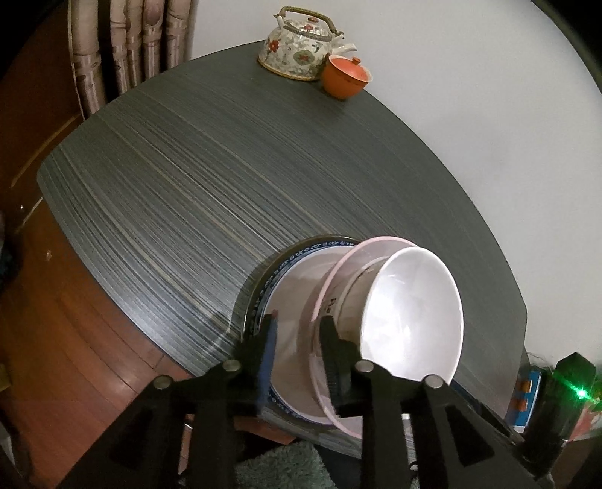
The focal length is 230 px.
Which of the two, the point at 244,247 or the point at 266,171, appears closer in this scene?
the point at 244,247

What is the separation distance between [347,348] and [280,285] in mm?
106

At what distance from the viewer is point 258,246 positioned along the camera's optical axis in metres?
0.23

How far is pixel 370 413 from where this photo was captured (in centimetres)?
5.6

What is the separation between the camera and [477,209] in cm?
44.7

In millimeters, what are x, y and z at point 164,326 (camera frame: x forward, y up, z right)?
(177, -61, -121)

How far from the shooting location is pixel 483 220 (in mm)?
448

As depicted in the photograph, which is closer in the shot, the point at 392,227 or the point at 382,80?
the point at 392,227

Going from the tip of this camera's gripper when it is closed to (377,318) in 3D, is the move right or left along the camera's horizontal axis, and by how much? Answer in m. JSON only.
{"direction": "right", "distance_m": 0.057}

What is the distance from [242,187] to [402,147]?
326mm

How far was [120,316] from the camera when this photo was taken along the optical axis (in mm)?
567

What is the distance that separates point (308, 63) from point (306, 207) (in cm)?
28.1

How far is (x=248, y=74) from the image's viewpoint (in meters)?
0.30

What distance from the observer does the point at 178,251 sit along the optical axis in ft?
0.65

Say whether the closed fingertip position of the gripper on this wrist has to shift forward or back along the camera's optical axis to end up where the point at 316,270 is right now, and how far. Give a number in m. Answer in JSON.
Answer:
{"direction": "forward", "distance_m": 0.072}

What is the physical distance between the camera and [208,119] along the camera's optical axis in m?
0.25

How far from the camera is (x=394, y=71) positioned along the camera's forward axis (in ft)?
1.10

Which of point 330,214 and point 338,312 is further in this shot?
point 330,214

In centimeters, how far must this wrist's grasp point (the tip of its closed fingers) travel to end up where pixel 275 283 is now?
6.4

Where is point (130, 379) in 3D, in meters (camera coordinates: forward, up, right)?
(0.524, -0.391, -0.544)

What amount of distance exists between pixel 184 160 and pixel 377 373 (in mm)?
266

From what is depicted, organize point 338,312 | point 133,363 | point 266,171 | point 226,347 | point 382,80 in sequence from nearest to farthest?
point 338,312 < point 226,347 < point 266,171 < point 382,80 < point 133,363

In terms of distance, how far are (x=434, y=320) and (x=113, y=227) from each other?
1.014 feet

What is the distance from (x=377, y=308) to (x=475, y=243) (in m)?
0.41

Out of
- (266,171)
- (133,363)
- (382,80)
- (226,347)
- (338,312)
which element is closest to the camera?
(338,312)

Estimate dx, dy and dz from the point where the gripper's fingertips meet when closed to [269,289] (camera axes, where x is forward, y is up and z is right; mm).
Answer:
(56, 10, -24)

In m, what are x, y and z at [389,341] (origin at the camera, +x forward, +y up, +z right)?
(0.158, -0.062, 0.069)
